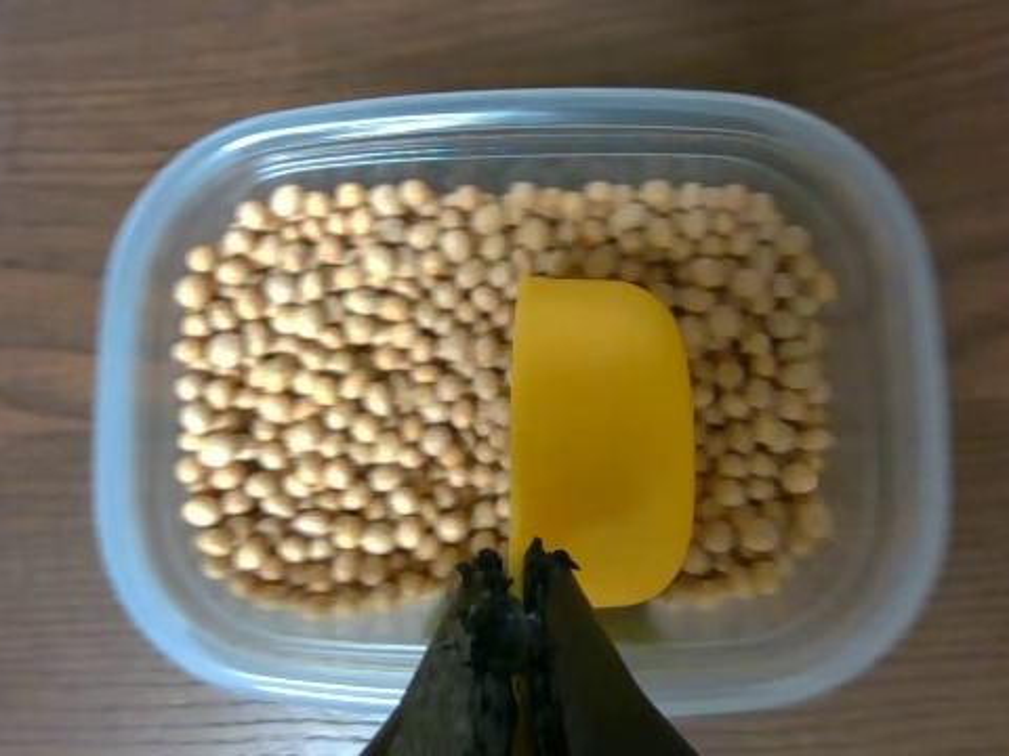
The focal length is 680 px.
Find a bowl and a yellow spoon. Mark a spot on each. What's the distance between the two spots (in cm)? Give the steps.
Bowl: pixel (753, 654), depth ~ 12.7 cm
Yellow spoon: pixel (600, 402), depth ~ 11.6 cm
Difference across the image ~ 5.7 cm
Depth difference = 12.7 - 11.6 = 1.1 cm
Total distance = sqrt(difference across the image**2 + depth difference**2) = sqrt(5.7**2 + 1.1**2) = 5.8 cm
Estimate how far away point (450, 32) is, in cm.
21.4
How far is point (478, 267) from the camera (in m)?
0.154
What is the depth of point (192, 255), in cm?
14.3
